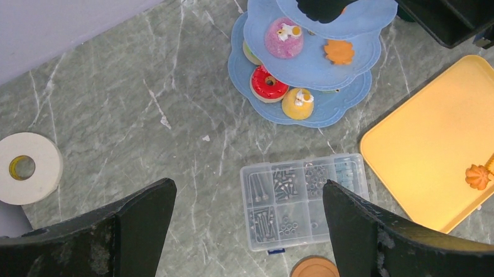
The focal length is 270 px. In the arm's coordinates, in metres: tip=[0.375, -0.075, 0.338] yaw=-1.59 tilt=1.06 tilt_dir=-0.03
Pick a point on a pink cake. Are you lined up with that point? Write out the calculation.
Pink cake: pixel (284, 49)
Where the gripper would land if lowered vertically: (248, 193)
Error right in the picture ≈ 0.044 m
Error up in the picture ≈ 0.195 m
Picture right, in the arm's axes = (cos(yaw), sin(yaw)) = (cos(-1.59), sin(-1.59)) = (-0.019, -1.000)
Picture up, in the arm's axes = (-sin(yaw), cos(yaw)) = (1.000, -0.019)
Move = error right × picture right + error up × picture up = 0.044 × (-0.019, -1.000) + 0.195 × (1.000, -0.019) = (0.194, -0.048) m
New position = tip + move = (0.375, -0.075) + (0.194, -0.048) = (0.569, -0.123) m
Length of the move = √(0.194² + (-0.048)²) = 0.200 m
Lined up (within 0.02 m)? 0.200 ≥ 0.02, so no
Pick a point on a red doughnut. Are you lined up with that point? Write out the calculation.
Red doughnut: pixel (269, 89)
Where the gripper would land if lowered vertically: (248, 193)
Error right in the picture ≈ 0.032 m
Error up in the picture ≈ 0.175 m
Picture right, in the arm's axes = (cos(yaw), sin(yaw)) = (cos(-1.59), sin(-1.59)) = (-0.019, -1.000)
Picture up, in the arm's axes = (-sin(yaw), cos(yaw)) = (1.000, -0.019)
Move = error right × picture right + error up × picture up = 0.032 × (-0.019, -1.000) + 0.175 × (1.000, -0.019) = (0.174, -0.035) m
New position = tip + move = (0.375, -0.075) + (0.174, -0.035) = (0.549, -0.110) m
Length of the move = √(0.174² + (-0.035)²) = 0.177 m
Lined up (within 0.02 m)? 0.177 ≥ 0.02, so no
